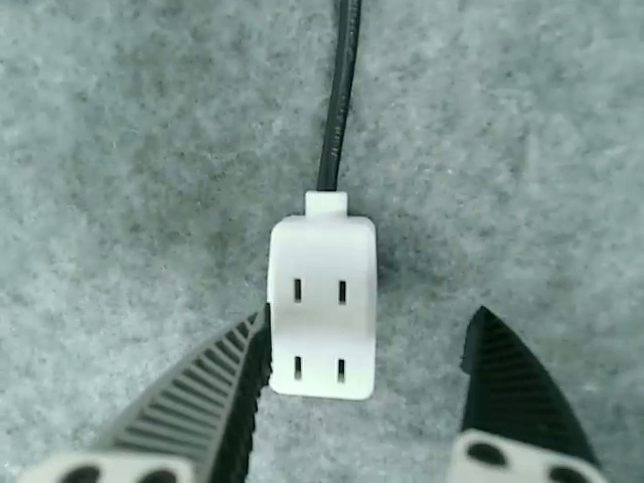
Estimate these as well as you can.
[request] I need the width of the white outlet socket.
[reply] 3.0 cm
